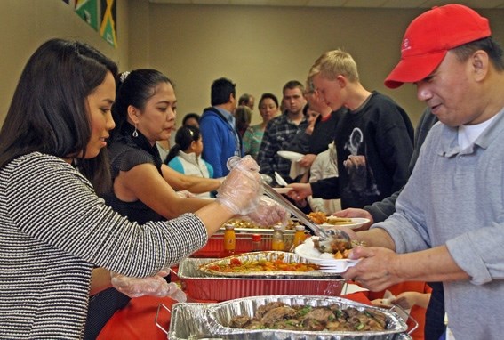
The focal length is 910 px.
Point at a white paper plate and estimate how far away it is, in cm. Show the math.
Pixel: (324, 259)
Edges: (294, 249), (352, 266)
Size in pixels = sqrt((352 - 294)^2 + (266 - 249)^2) = 60 px
Physical size ≈ 15.7 cm
Depth = focal length * physical size / size in pixels = 910 * 15.7 / 60 = 238.1 cm
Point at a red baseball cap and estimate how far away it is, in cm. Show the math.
Pixel: (435, 41)
Edges: (385, 80), (474, 11)
Size in pixels = sqrt((474 - 385)^2 + (80 - 11)^2) = 113 px
Physical size ≈ 27.1 cm
Depth = focal length * physical size / size in pixels = 910 * 27.1 / 113 = 218.2 cm
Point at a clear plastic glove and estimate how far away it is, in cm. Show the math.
Pixel: (148, 287)
Edges: (111, 280), (185, 294)
Size in pixels = sqrt((185 - 111)^2 + (294 - 280)^2) = 75 px
Physical size ≈ 19.7 cm
Depth = focal length * physical size / size in pixels = 910 * 19.7 / 75 = 239.0 cm
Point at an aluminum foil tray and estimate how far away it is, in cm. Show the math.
Pixel: (250, 285)
Edges: (179, 278), (340, 288)
Size in pixels = sqrt((340 - 179)^2 + (288 - 278)^2) = 161 px
Physical size ≈ 48.7 cm
Depth = focal length * physical size / size in pixels = 910 * 48.7 / 161 = 275.3 cm
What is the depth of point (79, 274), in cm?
207.5
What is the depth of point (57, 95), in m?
2.099
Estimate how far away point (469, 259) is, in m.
2.092
